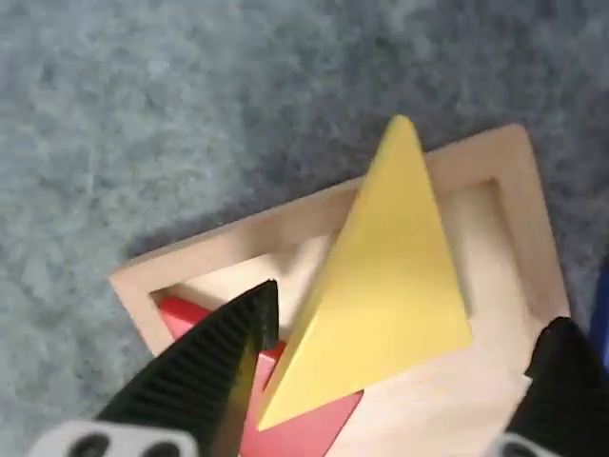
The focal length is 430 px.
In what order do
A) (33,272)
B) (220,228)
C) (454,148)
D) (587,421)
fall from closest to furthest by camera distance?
1. (587,421)
2. (454,148)
3. (220,228)
4. (33,272)

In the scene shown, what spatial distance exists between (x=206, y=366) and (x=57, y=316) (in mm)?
93

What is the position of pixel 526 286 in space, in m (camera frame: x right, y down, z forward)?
(0.062, 0.017, 0.119)

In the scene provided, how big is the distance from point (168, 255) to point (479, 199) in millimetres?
88

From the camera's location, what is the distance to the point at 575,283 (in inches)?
4.88

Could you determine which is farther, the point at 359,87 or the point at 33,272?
the point at 33,272

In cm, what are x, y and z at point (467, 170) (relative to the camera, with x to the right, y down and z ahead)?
(4.2, -1.3, 10.7)

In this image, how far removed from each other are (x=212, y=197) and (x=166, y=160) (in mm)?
17

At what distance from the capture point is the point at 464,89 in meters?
0.11

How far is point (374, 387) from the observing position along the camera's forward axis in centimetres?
14.4

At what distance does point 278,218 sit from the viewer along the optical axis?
4.67 inches

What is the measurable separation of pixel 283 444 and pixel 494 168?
111mm

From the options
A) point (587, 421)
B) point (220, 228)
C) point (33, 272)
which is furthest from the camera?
point (33, 272)

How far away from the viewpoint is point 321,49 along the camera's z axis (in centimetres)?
11.0

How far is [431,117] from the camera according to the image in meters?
0.11

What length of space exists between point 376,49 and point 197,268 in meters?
0.08

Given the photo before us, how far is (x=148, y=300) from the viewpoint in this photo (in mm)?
134

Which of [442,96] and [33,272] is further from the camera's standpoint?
[33,272]

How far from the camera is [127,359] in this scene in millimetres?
159

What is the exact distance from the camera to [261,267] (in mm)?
128

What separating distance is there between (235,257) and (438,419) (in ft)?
0.29

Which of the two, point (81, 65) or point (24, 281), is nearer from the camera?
point (81, 65)

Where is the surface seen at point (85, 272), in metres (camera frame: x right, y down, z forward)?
(-0.073, 0.017, 0.147)
